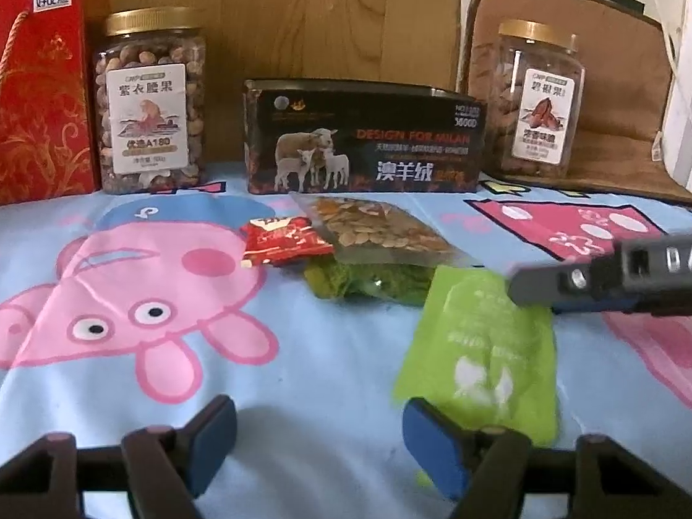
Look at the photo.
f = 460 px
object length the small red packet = 4 cm.
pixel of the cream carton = Can't see any cream carton.
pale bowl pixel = Not visible.
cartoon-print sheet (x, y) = (4, 432)
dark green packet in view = 1.
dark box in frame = 1.
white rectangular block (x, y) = Not in view.
